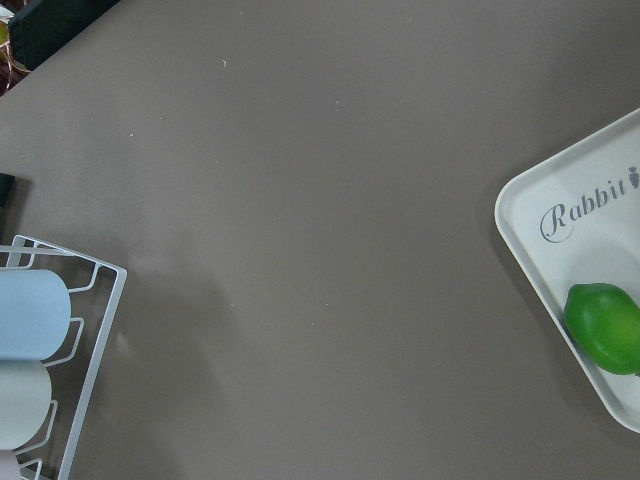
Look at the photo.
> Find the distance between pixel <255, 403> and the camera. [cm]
Depth: 42.1 cm.
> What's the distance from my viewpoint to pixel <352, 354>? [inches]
16.0 in.
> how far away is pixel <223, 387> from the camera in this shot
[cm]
Pixel <223, 387> sits about 42.9 cm away.
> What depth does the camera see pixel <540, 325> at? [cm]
Around 37.4 cm.
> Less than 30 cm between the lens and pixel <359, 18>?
no
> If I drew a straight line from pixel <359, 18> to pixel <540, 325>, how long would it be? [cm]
Somewhere around 31.1 cm.
